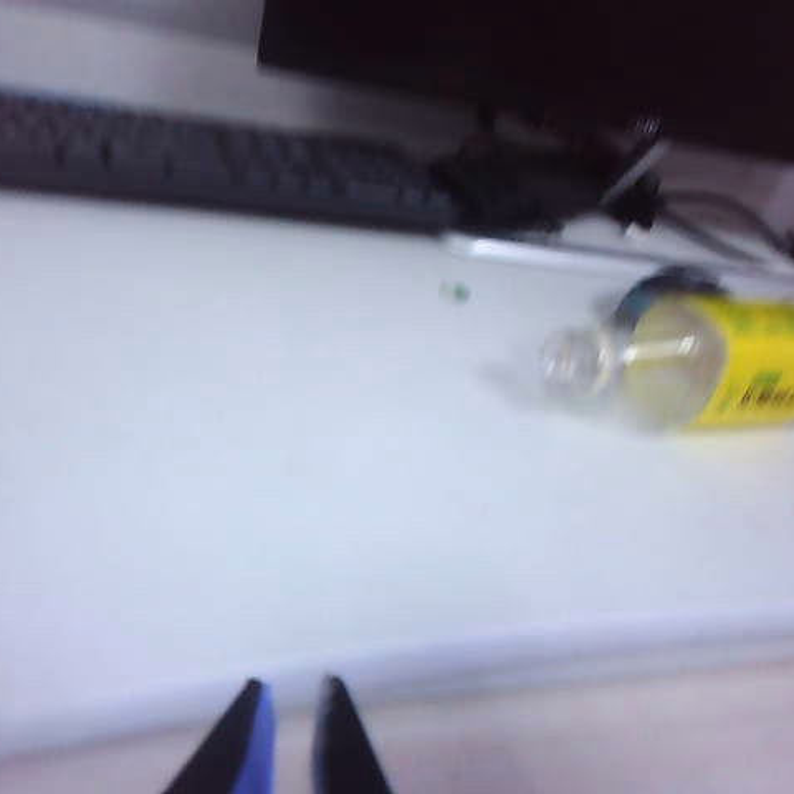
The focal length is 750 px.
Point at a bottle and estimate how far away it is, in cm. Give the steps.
Pixel: (707, 359)
Endpoints: (695, 295), (695, 427)
Size in pixels = 427 - 295 = 132 px
Actual size ≈ 6.3 cm
Depth = focal length × actual size / size in pixels = 750 × 6.3 / 132 = 35.8 cm
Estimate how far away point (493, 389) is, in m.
0.363
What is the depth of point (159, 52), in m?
0.515
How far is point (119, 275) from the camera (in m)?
0.366
